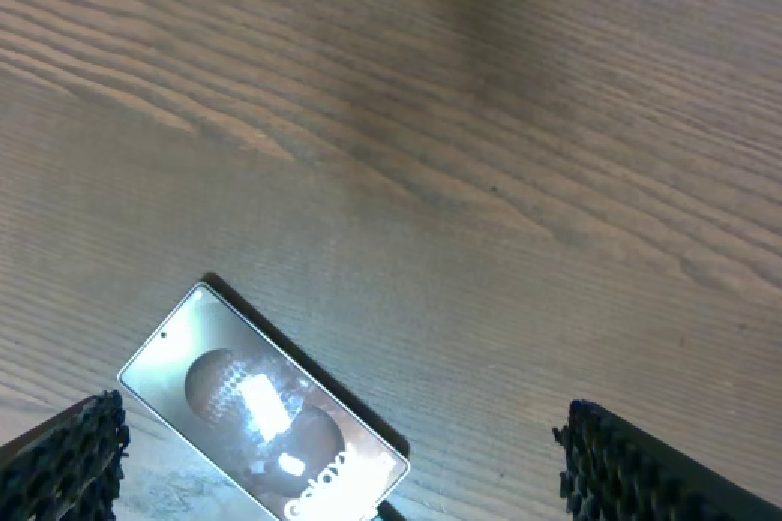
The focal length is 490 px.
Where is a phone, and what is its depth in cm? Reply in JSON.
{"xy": [209, 374], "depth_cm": 27.7}
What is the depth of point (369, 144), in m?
0.287
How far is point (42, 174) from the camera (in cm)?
28.3
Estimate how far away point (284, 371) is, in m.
0.277
